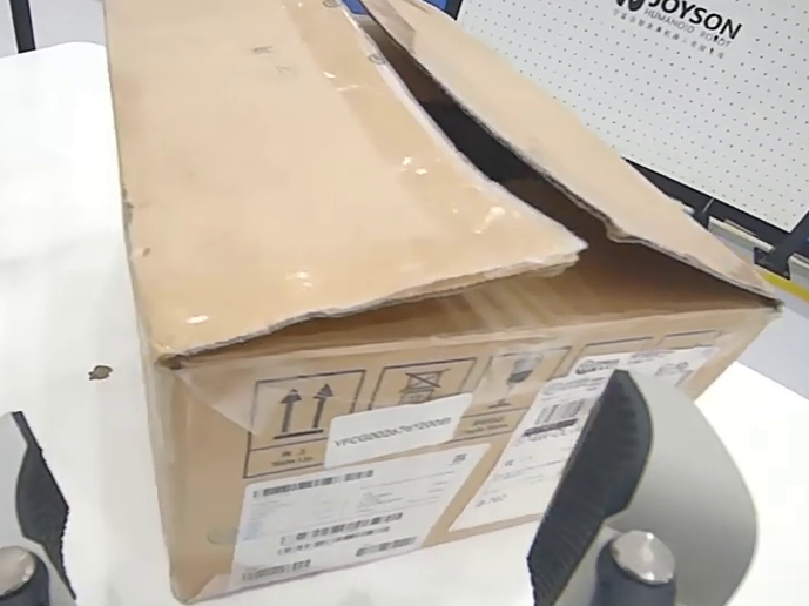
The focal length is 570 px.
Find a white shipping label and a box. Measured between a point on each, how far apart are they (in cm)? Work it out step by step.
White shipping label: at (315, 520), depth: about 23.6 cm
Box: at (325, 408), depth: about 17.7 cm
Difference across the image: about 5.2 cm
Depth difference = 23.6 - 17.7 = 5.9 cm
Total distance = sqrt(difference across the image^2 + depth difference^2) = sqrt(5.2^2 + 5.9^2) = 7.9 cm
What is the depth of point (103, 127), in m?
0.536
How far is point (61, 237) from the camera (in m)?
0.419
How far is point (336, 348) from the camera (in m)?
0.159
